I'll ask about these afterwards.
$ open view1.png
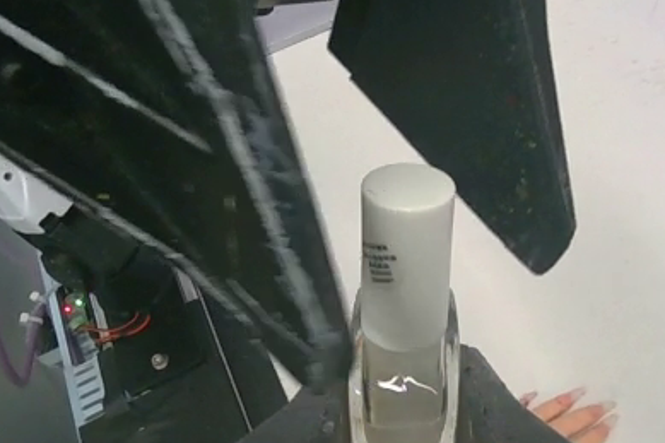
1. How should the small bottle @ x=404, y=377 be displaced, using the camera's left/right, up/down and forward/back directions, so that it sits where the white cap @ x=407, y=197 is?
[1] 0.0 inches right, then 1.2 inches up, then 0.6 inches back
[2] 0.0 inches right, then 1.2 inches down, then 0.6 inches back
1
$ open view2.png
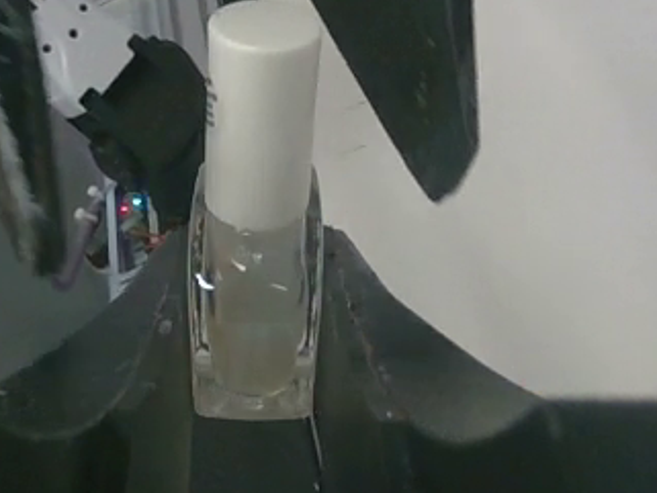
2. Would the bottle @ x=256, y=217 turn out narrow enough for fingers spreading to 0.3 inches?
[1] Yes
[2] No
2
